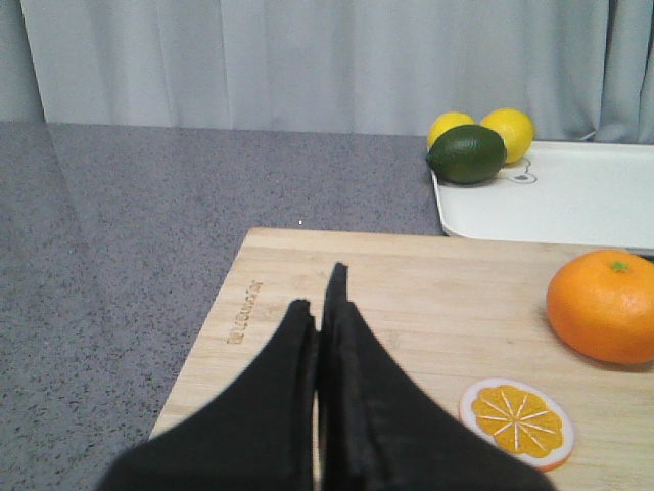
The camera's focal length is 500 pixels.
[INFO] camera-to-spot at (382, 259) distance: 41.6 centimeters
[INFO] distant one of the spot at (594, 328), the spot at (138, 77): The spot at (138, 77)
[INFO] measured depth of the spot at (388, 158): 66.2 centimeters
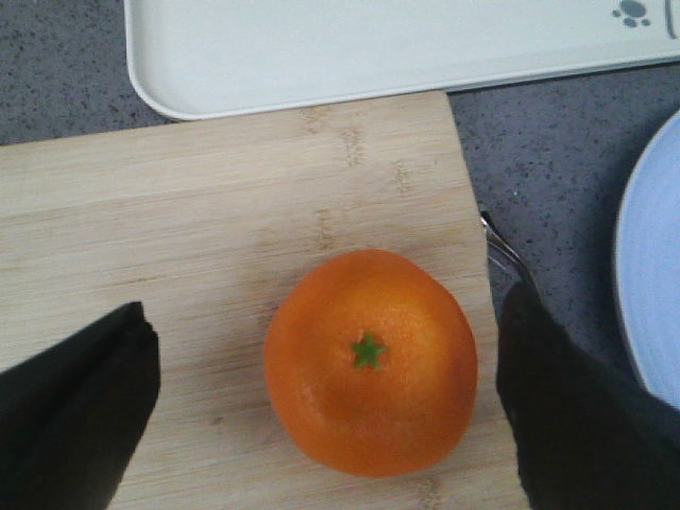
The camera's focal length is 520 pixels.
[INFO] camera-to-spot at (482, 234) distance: 23.1 centimeters
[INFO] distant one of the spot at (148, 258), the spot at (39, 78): The spot at (39, 78)
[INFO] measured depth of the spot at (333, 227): 22.9 centimeters
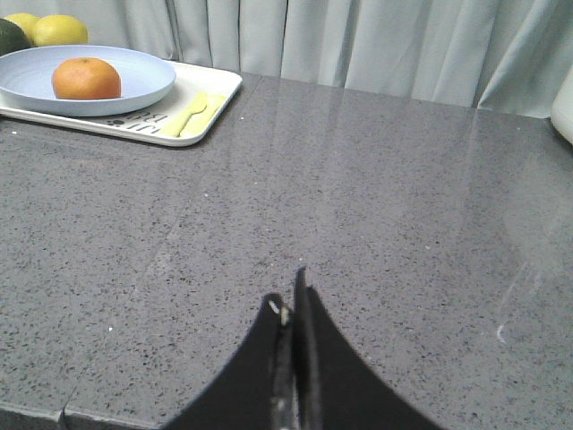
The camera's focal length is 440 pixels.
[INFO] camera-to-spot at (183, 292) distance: 31.8 centimeters
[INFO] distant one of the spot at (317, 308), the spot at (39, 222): The spot at (39, 222)
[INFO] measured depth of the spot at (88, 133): 50.4 centimeters
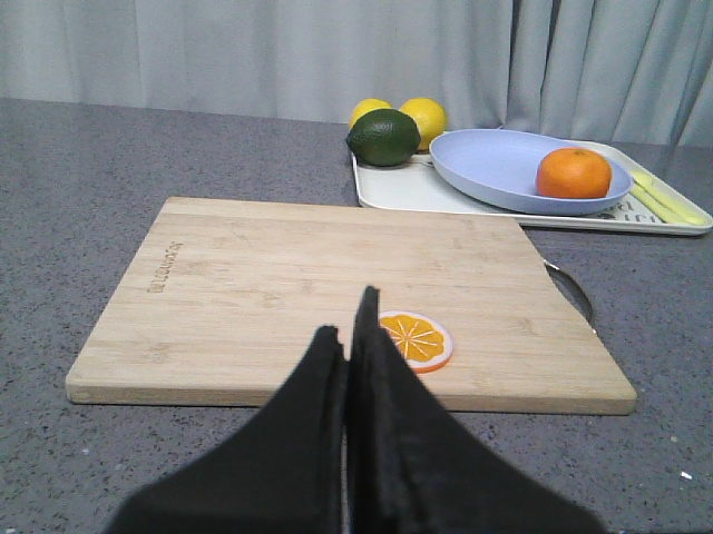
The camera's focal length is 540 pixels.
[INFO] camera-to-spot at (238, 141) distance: 70.4 centimeters
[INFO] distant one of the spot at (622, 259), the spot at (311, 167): The spot at (311, 167)
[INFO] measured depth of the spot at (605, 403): 32.9 centimeters
